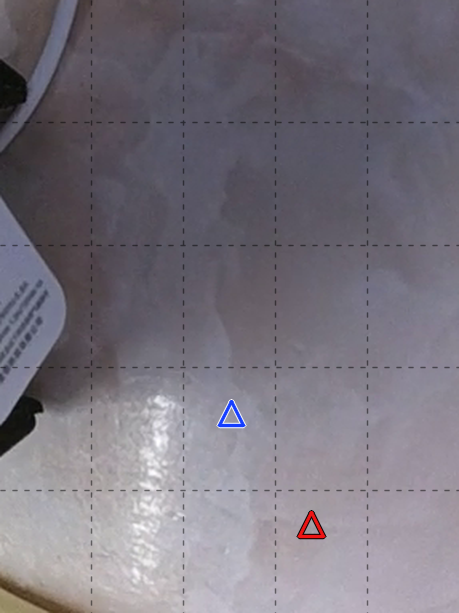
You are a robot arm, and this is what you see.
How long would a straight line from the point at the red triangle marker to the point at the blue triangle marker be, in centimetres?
roughly 2.2 cm

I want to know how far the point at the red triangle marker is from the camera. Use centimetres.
8.3 cm, roughly.

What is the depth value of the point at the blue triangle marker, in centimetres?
Close to 8.6 cm.

